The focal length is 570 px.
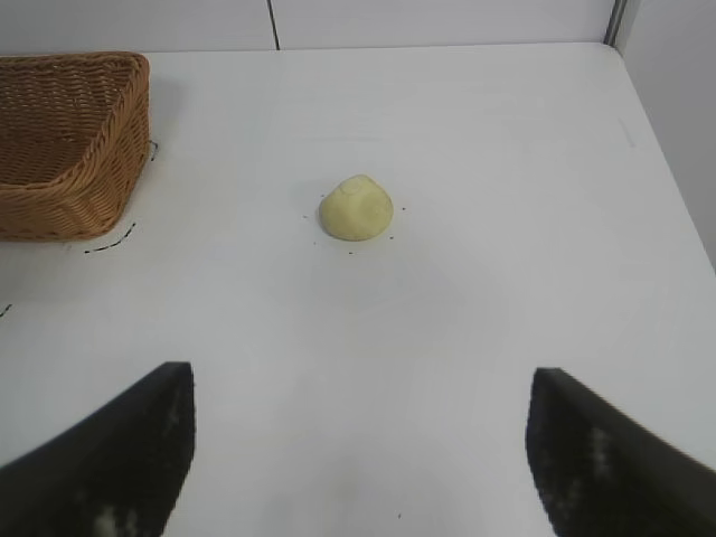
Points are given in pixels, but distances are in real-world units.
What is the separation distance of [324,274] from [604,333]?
21.7 centimetres

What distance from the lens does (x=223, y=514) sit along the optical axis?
34.5 cm

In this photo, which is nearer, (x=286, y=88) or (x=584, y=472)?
(x=584, y=472)

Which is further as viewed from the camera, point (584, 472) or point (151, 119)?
point (151, 119)

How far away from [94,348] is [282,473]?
0.18m

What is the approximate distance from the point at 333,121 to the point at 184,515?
407mm

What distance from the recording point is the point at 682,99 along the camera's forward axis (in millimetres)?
579

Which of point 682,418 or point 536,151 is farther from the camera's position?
point 536,151

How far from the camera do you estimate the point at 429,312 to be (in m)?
0.44

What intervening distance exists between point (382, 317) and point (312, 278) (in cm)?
6.9

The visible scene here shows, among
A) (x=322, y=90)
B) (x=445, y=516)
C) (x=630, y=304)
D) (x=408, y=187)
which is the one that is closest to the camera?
(x=445, y=516)

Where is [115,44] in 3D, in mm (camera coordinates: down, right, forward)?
(-261, -302, 712)

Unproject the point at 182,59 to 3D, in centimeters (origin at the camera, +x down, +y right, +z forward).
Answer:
(-23.9, -21.7, 70.3)

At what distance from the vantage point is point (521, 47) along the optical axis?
0.70 m

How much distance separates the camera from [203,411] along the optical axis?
39.1 centimetres

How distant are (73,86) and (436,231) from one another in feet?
1.21

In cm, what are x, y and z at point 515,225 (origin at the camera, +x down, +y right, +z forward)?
(-2.7, 13.4, 50.1)

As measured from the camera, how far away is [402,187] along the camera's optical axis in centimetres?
53.7

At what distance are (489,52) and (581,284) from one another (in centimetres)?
36.2

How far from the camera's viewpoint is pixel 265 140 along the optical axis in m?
0.59

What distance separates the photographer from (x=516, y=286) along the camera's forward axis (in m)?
0.45

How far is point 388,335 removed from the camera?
0.43m

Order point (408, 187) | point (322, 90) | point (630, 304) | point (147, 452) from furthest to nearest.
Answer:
point (322, 90) > point (408, 187) > point (630, 304) > point (147, 452)
